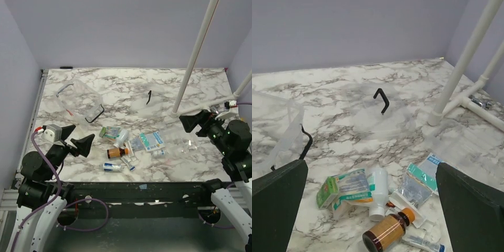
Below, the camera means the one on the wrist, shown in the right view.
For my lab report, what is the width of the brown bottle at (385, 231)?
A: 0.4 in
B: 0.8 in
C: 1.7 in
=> C
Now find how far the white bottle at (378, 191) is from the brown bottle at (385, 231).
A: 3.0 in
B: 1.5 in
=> A
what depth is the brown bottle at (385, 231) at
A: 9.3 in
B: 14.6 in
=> B
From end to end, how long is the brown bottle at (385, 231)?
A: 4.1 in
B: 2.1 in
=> A
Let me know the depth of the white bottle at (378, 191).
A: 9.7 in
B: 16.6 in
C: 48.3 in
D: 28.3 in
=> B
